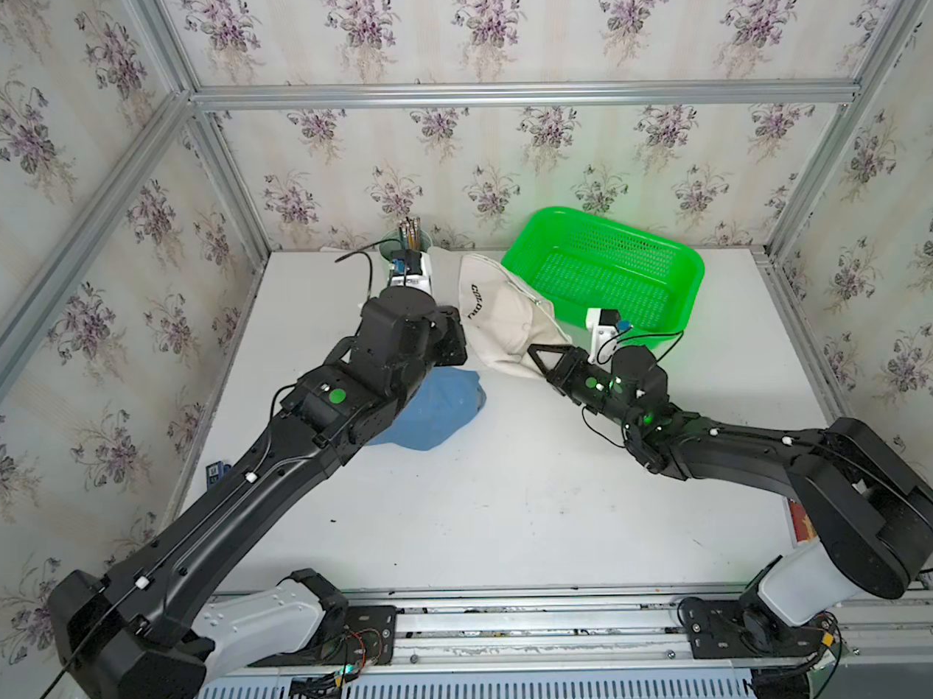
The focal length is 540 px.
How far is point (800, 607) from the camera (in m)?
0.600
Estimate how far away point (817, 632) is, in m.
0.742
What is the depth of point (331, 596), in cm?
66.1
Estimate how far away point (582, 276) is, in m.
1.178
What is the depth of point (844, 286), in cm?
106.3
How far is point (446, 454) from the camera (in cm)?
92.1
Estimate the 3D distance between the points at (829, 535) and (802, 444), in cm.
8.0
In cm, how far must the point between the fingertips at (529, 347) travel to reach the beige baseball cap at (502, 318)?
6.4
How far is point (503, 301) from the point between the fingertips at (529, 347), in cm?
8.6
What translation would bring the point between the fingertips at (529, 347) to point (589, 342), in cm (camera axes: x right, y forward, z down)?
8.4, -5.6, -1.1
